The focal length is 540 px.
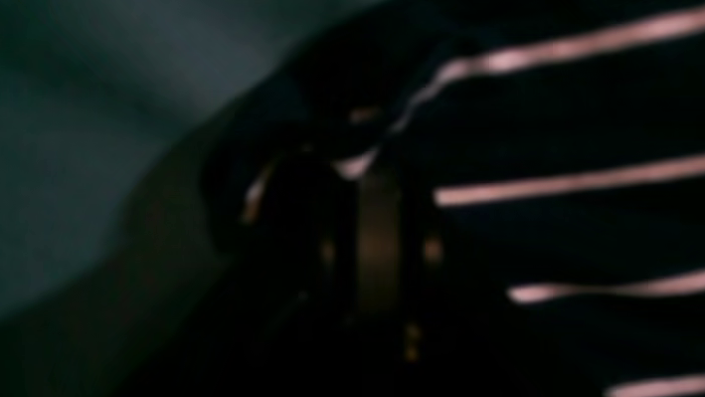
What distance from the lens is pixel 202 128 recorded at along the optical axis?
0.379 feet

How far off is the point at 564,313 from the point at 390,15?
71 mm

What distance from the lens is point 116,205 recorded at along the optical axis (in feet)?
0.400

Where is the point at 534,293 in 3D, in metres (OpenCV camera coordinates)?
(0.039, 0.020, 0.114)

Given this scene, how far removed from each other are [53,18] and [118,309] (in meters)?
0.063

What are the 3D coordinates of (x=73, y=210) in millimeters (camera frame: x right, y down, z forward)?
(-62, 3, 123)

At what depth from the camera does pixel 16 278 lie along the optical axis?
12.8cm

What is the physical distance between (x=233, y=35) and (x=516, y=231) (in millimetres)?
70

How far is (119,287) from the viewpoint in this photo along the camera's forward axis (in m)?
0.126

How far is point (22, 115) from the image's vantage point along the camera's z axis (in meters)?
0.120

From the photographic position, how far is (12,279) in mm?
129

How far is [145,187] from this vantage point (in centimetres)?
12.0

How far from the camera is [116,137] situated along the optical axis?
0.119 metres

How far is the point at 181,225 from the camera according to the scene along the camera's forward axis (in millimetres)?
121

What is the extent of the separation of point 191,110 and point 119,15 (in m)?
0.022

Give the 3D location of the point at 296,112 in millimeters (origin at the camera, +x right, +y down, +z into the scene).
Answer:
(-11, -16, 110)

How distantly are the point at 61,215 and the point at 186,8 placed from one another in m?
0.054
